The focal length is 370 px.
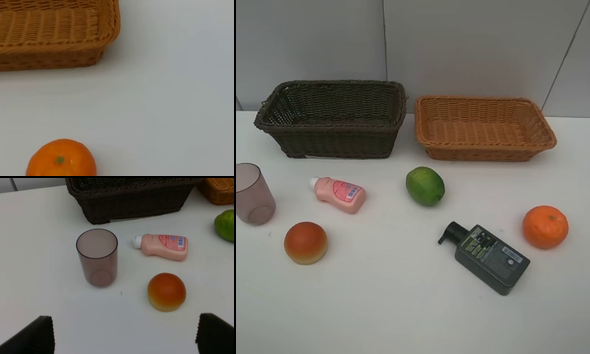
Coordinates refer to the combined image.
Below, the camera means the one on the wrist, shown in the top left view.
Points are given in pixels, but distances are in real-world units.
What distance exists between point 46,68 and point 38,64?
0.056 ft

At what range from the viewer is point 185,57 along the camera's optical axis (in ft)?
1.835

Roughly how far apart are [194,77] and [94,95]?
0.470 ft

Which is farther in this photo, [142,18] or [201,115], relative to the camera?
[142,18]

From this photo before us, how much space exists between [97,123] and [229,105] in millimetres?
175

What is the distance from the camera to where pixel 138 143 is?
1.491 feet

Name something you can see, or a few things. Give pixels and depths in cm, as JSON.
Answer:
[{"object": "orange", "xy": [61, 173], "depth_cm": 37.0}]

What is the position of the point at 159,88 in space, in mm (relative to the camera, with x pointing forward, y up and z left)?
(517, 0, -59)

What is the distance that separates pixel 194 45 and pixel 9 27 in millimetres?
302

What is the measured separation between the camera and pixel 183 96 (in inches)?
19.84

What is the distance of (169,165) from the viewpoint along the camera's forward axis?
1.412 ft

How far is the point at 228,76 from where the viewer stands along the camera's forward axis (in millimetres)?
527

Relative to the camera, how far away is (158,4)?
658 mm

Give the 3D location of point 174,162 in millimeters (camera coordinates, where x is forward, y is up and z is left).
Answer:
(434, -86, -67)

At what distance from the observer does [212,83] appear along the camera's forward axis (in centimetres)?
51.9

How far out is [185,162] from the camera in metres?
0.433

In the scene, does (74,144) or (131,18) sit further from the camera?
(131,18)

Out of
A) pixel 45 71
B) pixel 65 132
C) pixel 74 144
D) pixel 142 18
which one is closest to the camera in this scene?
pixel 74 144
